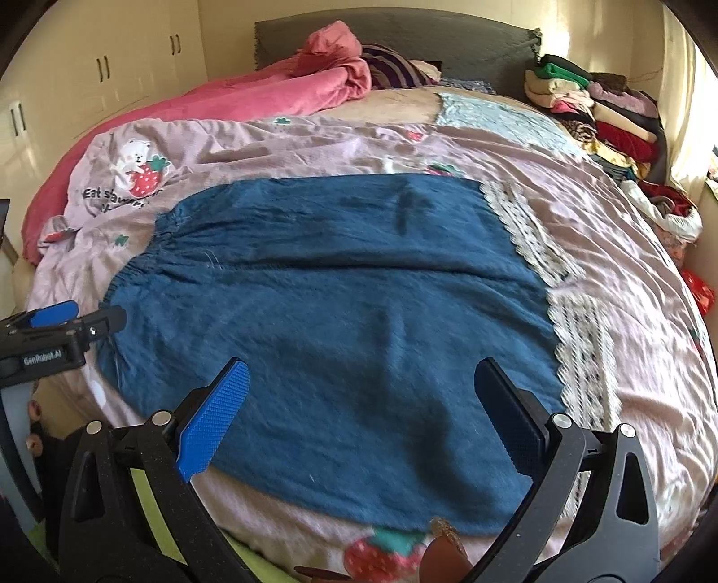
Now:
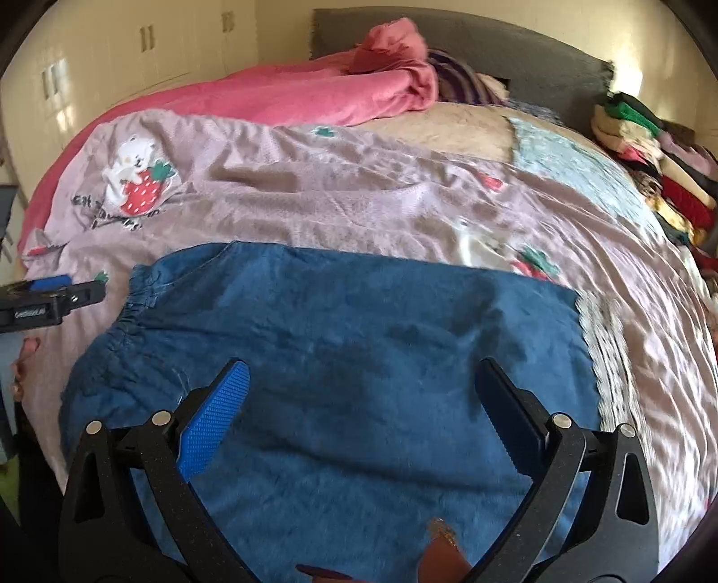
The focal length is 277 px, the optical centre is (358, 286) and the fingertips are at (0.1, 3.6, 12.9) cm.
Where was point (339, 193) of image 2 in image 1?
[300, 150]
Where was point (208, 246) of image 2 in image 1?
[216, 187]
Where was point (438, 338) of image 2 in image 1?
[371, 203]
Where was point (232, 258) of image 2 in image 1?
[234, 190]
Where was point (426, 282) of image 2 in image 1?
[361, 182]
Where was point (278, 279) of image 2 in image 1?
[267, 195]
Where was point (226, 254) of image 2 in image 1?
[229, 189]
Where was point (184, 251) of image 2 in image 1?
[197, 194]
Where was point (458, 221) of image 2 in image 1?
[385, 157]
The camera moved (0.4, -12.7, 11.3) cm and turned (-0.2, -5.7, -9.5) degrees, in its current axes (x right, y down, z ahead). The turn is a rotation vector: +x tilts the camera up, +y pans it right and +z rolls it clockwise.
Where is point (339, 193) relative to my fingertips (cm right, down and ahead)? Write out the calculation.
Same point in image 1: (300, 150)
Lens distortion: too large to triangulate
Estimated depth ≈ 30.4 cm
Right of the camera ≈ -2.1 cm
Down from the camera ≈ -10.7 cm
Offset = (right, down, depth) - fingertips = (-2.1, -10.7, 30.4) - (0.1, 3.6, 12.9) = (-2.2, -14.3, 17.5) cm
Between the fingers? no
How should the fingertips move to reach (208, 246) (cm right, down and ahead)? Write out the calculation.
Same point in image 1: (216, 187)
Lens distortion: too large to triangulate
Estimated depth ≈ 23.4 cm
Right of the camera ≈ -14.2 cm
Down from the camera ≈ -3.8 cm
Offset = (right, down, depth) - fingertips = (-14.2, -3.8, 23.4) - (0.1, 3.6, 12.9) = (-14.3, -7.4, 10.5) cm
Between the fingers? no
